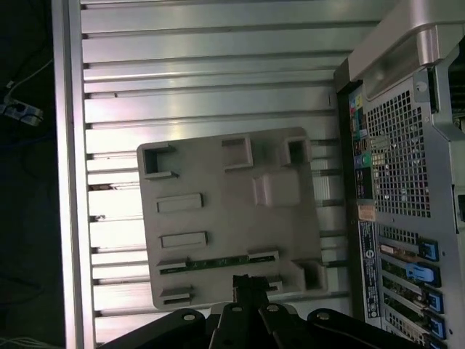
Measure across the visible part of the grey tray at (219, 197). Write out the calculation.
Actual span ≈ 21.5 cm
Opposite edges: (145, 228), (316, 210)
Span in pixels = √((316 - 145)² + (228 - 210)²) = 172 px
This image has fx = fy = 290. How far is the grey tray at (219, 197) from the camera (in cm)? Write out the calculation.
Distance from the camera = focal length · actual span / span in pixels = 290 · 21.5 / 172 = 36.2 cm
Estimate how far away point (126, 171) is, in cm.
36.7
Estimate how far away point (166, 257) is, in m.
0.35
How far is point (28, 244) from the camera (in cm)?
111.3
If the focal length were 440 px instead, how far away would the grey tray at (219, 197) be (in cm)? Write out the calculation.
Distance from the camera = focal length · actual span / span in pixels = 440 · 21.5 / 172 = 55.0 cm
